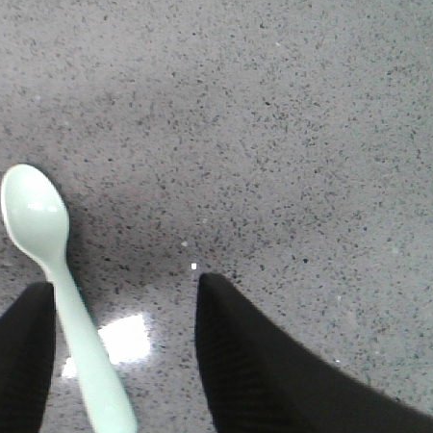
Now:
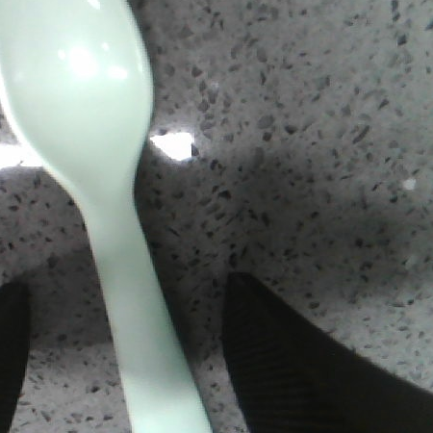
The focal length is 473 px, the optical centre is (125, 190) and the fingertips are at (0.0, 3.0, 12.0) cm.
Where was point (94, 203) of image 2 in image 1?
[47, 264]
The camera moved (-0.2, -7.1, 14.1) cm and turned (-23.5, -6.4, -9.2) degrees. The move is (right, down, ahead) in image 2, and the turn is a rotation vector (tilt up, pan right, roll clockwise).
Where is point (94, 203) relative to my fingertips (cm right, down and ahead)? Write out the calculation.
Same point in image 1: (47, 264)
Lens distortion: small
With the camera's turn undone = (47, 264) rotated by (23.5, 6.4, 9.2) degrees = (105, 58)
Disparity in y = 58 − 203 = -145 px
Pixels from centre = 58 − 190 = -132 px
Depth = (focal length × move down − pixels from centre × move ahead) / disparity = (473 × (-7.1) − (-132) × 14.1) / (-145) = (-3358.3 − (-1861.2)) / (-145) = -1497.1 / (-145) = 10.3 cm
Right of the camera = (x − centre x) × depth / focal length = (94 − 125) × 10.3 / 473 = -0.7 cm
Down from the camera = (y − centre y) × depth / focal length = (203 − 190) × 10.3 / 473 = 0.3 cm
Offset = (right, down, depth) − fingertips = (-0.7, 0.3, 10.3) − (0.0, 3.0, 12.0) = (-0.7, -2.7, -1.7) cm
Between the fingers? no
